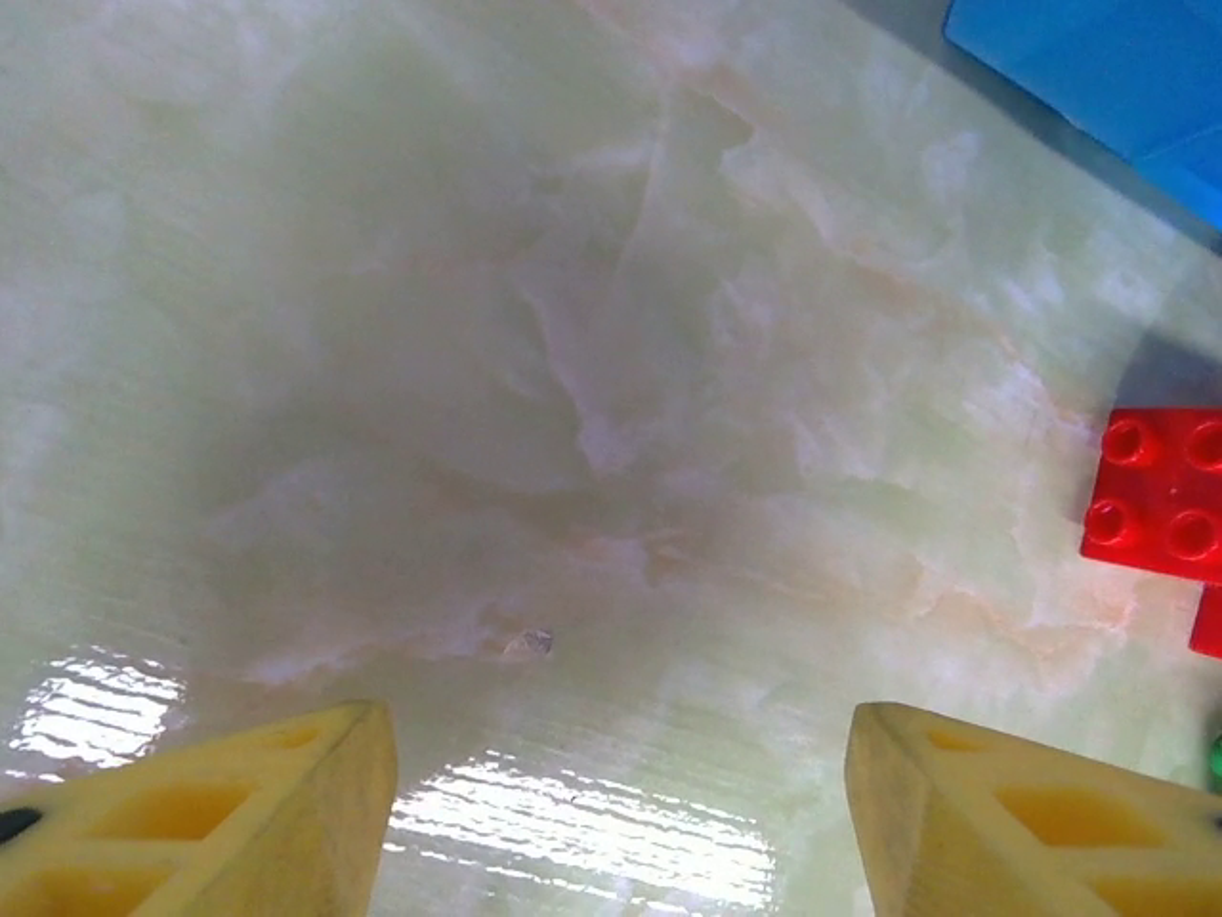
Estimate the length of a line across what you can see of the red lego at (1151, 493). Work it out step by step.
Real span ≈ 3.2 cm
Edge pixels: (1151, 405), (1151, 570)
Span in pixels = 570 − 405 = 165 px
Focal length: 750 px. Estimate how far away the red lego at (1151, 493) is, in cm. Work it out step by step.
Depth = focal length × real span ÷ span in pixels = 750 × 3.2 ÷ 165 = 14.5 cm
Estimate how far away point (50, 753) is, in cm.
10.0
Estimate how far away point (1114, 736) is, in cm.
15.9
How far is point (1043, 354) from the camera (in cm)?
14.8
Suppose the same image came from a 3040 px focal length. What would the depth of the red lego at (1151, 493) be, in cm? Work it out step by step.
Depth = focal length × real span ÷ span in pixels = 3040 × 3.2 ÷ 165 = 59.0 cm
